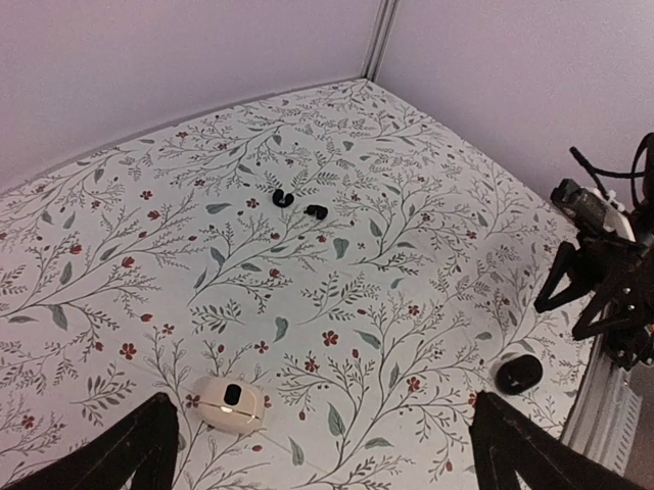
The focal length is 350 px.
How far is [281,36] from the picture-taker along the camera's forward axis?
584 mm

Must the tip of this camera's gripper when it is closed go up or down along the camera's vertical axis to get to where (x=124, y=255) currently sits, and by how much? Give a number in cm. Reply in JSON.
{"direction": "up", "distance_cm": 3.5}

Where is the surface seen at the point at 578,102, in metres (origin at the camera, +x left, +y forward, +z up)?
(-0.492, 0.513, 0.266)

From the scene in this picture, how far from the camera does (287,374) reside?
0.30 m

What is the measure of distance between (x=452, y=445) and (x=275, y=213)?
33.2cm

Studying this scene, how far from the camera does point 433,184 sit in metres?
0.55

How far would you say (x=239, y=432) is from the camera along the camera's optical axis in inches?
9.90

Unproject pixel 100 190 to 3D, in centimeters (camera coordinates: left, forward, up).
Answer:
(29.9, 39.9, 6.7)

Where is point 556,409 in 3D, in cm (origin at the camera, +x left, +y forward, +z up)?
(-27.5, 31.6, -20.1)

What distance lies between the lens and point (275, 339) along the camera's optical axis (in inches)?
12.75

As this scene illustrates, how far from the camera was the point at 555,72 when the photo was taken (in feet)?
1.72

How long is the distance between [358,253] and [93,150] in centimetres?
43.8

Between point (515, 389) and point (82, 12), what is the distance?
0.70 metres

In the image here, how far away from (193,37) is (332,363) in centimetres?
51.4

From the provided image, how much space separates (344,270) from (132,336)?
23.9 centimetres

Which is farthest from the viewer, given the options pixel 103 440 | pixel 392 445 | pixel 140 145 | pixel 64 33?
pixel 140 145

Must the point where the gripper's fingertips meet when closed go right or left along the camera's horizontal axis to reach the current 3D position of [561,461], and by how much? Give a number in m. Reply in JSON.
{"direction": "right", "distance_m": 0.051}

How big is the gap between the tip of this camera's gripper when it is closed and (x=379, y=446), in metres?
0.23

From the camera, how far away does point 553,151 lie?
597mm

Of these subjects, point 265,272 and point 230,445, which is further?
point 265,272

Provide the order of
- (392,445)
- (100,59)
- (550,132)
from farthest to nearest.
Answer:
(550,132) → (100,59) → (392,445)

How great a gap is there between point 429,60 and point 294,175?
490 mm

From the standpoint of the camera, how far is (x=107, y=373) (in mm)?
262

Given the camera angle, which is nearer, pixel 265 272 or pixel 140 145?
pixel 265 272

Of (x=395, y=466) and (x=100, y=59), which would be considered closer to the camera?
(x=395, y=466)

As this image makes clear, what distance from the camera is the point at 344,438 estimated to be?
0.27 meters

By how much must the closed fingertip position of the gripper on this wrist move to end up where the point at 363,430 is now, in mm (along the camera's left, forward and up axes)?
(-35, 187, -119)
